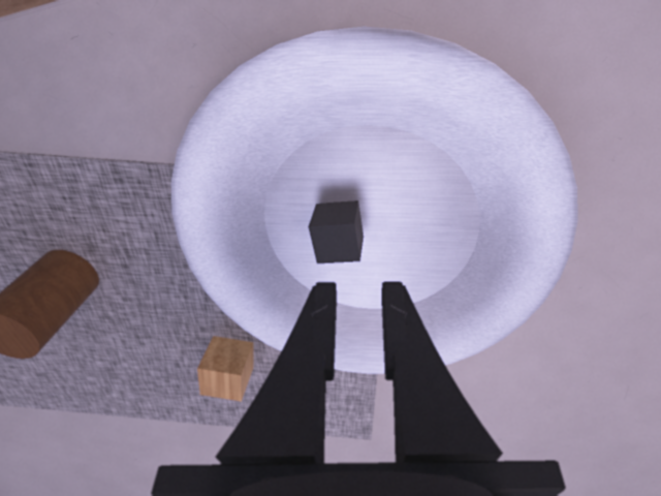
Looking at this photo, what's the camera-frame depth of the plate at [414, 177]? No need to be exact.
239mm
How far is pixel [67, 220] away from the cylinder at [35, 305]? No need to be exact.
58mm
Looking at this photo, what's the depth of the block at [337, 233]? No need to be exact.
237mm
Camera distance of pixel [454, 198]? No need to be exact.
243mm
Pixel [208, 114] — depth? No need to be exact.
218mm
